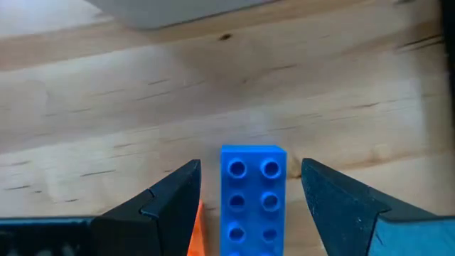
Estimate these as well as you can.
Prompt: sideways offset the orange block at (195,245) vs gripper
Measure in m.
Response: 0.029 left

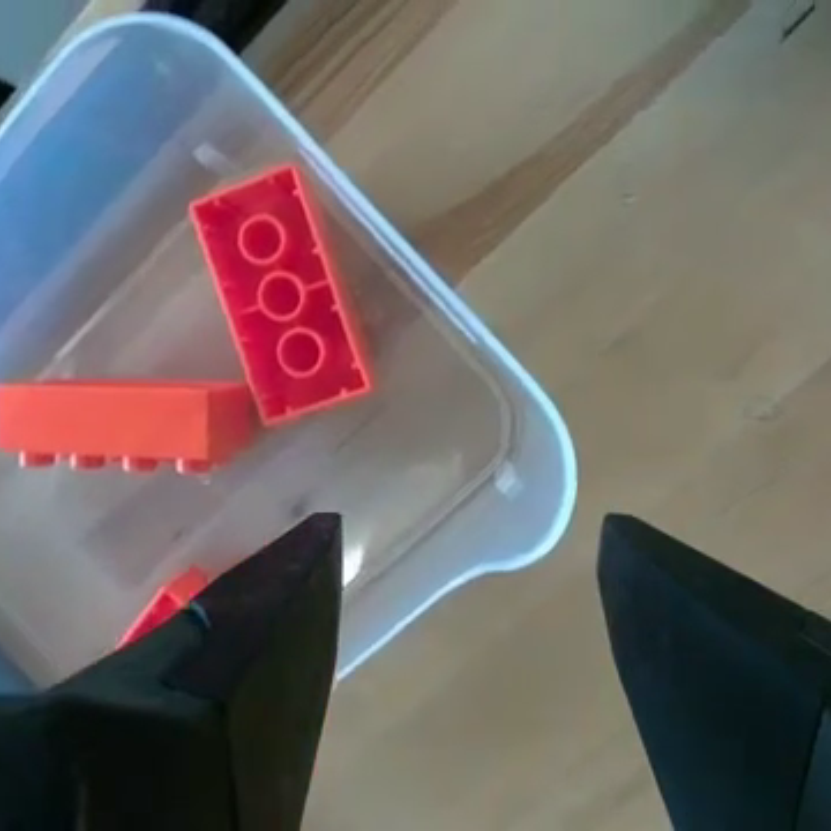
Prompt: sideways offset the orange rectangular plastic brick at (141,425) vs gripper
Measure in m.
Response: 0.084 left

